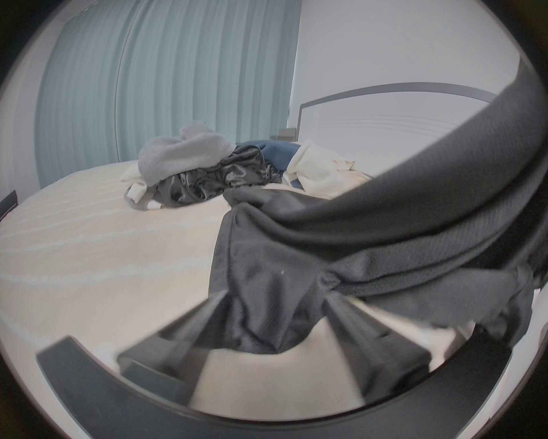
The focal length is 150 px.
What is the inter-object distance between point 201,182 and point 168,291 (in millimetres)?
195

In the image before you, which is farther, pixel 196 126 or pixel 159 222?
pixel 196 126

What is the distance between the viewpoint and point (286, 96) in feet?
4.07

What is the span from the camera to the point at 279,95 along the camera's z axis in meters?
1.23

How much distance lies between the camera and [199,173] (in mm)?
238

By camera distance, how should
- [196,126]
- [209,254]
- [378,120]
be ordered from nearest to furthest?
[209,254] < [196,126] < [378,120]

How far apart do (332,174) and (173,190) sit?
12.24 inches

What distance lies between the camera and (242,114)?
48.07 inches

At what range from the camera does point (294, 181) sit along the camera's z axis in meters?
0.36

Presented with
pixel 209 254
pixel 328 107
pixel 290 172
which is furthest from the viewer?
pixel 328 107

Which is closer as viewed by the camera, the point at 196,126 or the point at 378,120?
the point at 196,126

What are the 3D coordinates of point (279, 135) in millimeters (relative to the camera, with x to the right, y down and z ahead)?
(56, -796, 1302)

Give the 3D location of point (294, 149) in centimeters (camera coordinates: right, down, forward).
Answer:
(4.8, -15.6, 31.4)

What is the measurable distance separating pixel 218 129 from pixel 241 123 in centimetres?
23.4

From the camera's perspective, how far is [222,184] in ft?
0.96

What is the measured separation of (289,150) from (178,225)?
0.27 meters

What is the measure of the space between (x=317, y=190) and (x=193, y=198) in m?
0.25

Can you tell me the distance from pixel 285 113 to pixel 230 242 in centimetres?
165.0

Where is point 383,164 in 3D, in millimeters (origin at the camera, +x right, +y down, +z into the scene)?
(457, -229, 508)

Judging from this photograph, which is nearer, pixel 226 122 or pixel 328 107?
pixel 328 107

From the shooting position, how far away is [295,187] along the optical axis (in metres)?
0.36

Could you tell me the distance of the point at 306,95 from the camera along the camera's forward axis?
973 mm

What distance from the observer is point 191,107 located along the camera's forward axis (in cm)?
102.0
